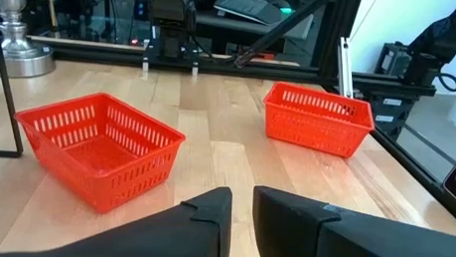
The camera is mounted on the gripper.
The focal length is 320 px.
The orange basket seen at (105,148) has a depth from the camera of forty-one centimetres.
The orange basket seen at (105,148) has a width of sixteen centimetres.
